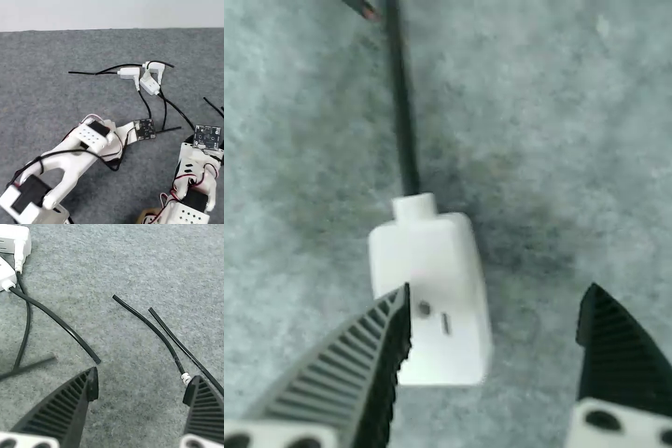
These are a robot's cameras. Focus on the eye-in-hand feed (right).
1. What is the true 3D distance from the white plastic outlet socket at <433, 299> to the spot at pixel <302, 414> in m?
0.065 m
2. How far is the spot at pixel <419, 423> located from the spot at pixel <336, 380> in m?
0.097 m
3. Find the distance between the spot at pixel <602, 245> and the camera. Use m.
0.146 m
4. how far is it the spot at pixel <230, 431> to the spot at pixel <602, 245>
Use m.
0.119 m
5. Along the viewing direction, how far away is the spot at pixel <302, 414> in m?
0.079 m
